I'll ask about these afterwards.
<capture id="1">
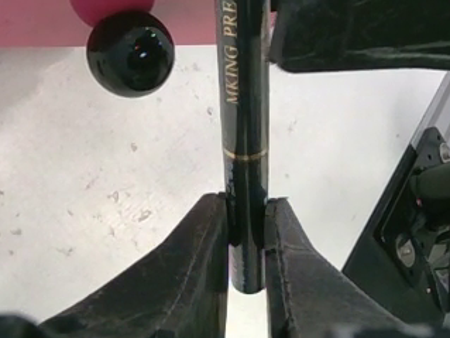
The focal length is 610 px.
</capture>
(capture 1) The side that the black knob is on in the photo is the left.
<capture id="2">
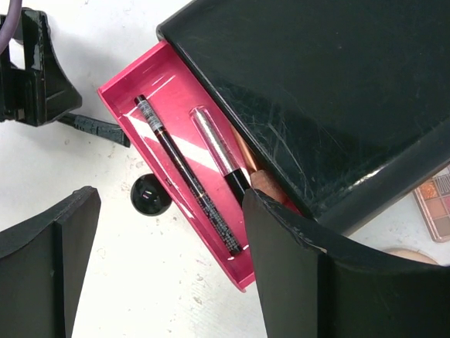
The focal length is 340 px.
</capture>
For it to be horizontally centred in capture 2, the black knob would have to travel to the right.
